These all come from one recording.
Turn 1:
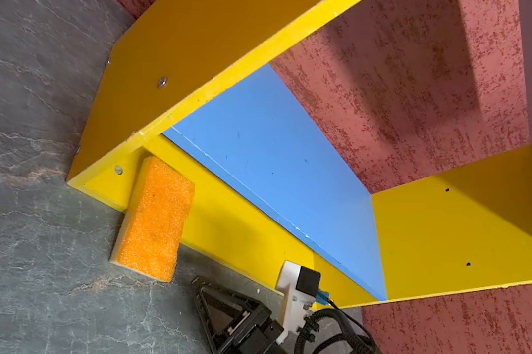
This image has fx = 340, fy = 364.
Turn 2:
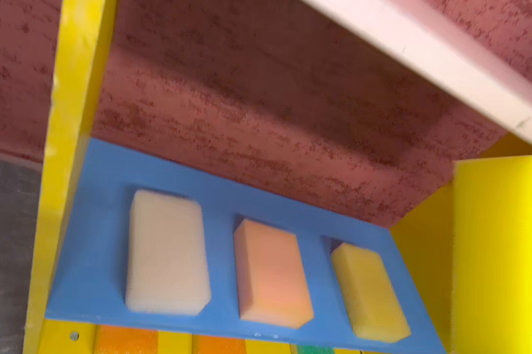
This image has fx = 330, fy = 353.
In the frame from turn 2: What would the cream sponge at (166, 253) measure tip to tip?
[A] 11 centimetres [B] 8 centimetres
A
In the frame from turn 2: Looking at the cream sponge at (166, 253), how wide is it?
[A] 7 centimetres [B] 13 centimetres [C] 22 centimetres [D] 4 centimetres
A
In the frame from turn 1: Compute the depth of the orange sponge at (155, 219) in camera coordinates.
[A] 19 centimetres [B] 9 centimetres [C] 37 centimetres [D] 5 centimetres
C
